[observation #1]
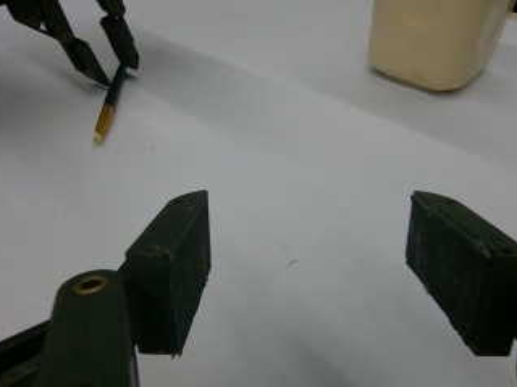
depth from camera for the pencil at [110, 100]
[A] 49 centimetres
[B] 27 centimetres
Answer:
B
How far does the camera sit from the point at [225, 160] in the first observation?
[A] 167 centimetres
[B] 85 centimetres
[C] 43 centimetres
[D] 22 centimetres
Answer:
D
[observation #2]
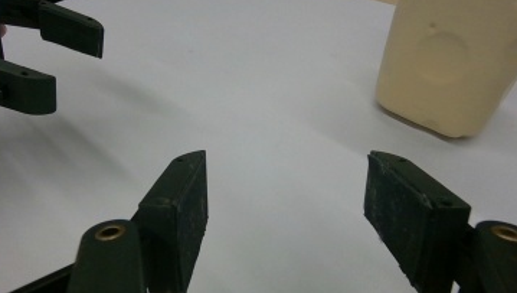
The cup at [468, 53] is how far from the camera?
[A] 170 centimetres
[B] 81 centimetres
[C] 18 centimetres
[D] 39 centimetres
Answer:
C
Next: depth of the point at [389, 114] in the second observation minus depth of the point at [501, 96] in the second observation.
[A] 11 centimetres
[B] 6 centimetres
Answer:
B
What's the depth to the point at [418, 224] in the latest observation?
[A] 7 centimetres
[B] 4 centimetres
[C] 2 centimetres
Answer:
A
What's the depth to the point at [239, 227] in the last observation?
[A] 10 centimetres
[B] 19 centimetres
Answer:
B
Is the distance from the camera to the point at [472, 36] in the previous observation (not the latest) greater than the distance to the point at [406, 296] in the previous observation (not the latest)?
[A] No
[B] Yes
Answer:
B
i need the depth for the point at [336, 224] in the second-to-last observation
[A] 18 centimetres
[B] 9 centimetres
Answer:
A
